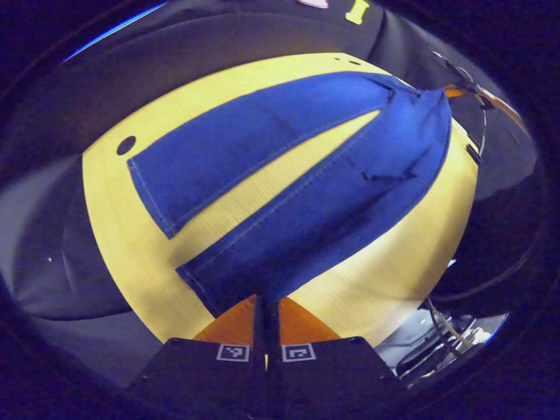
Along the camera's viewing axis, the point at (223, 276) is 197 millimetres out.
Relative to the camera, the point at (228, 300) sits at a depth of 185 millimetres.
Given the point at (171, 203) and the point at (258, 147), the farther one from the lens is the point at (258, 147).
